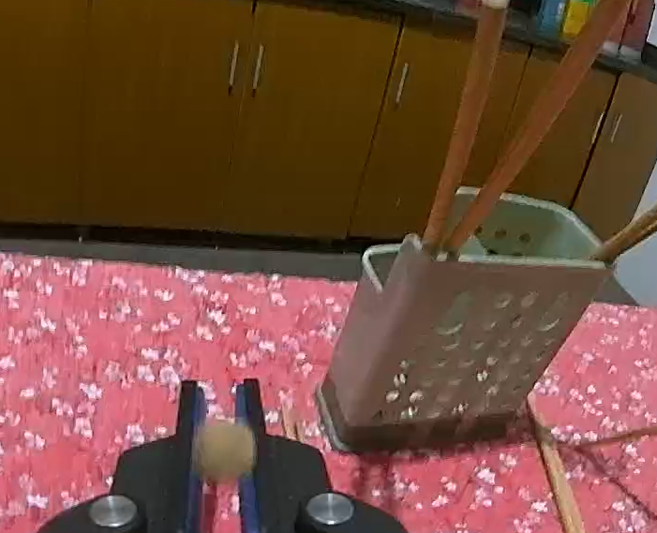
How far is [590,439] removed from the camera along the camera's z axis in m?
0.388

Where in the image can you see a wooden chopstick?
[219,451]

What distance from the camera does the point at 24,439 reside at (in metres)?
0.267

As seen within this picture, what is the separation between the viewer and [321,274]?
1.628m

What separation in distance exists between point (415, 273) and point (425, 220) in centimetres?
153.8

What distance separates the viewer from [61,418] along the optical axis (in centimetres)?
28.8

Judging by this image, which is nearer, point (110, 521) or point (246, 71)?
point (110, 521)

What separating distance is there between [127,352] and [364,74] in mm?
1224

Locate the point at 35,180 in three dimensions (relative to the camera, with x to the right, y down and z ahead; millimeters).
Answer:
(-743, -223, 1324)

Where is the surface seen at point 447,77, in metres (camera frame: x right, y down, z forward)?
(0.337, -0.506, 1.489)

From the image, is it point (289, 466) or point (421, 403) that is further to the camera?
point (421, 403)

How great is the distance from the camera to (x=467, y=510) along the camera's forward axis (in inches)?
12.23

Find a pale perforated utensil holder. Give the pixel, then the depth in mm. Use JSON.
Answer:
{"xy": [456, 341], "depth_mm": 292}

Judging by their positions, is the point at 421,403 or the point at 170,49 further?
the point at 170,49

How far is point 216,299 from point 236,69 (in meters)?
1.042

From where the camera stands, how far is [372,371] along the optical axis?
0.295 meters

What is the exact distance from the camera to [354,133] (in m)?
1.511

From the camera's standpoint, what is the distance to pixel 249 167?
148.2 cm

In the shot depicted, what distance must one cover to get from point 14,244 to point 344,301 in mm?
1270
